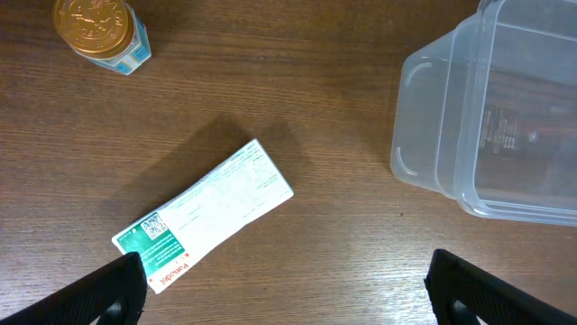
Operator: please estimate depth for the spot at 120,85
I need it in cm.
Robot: 21.5 cm
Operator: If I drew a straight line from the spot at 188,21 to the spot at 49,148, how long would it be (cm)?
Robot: 13.8 cm
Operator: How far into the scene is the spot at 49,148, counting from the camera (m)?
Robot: 0.209 m
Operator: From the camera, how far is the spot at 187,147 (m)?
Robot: 0.227 m
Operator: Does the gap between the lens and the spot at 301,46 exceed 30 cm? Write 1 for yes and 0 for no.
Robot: 0
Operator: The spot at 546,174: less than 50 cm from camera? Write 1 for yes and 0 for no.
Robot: 1
